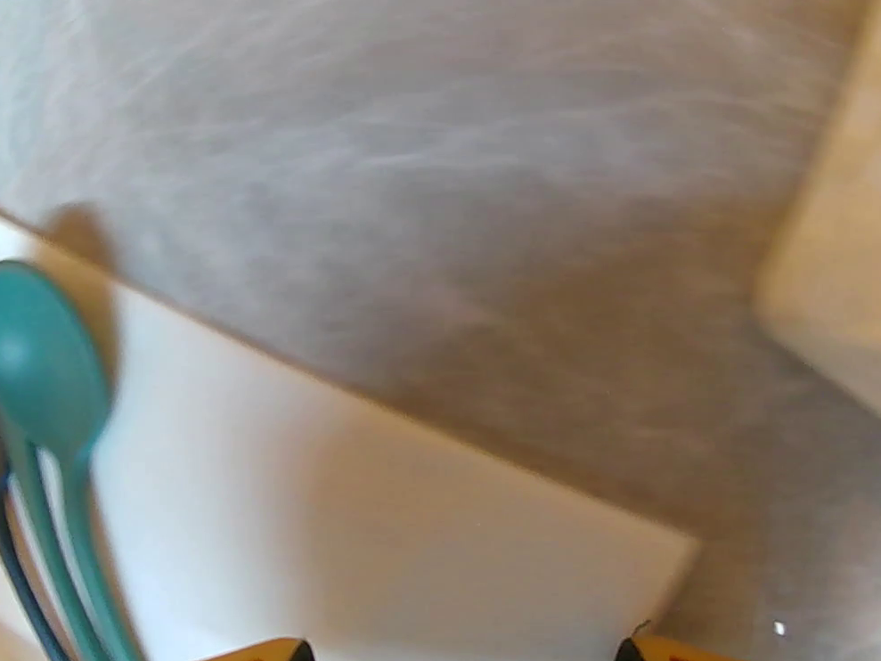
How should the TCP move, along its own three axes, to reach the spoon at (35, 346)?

Left: 90 millimetres, then up: 39 millimetres, then forward: 34 millimetres.

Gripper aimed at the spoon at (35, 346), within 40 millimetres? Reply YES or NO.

NO.

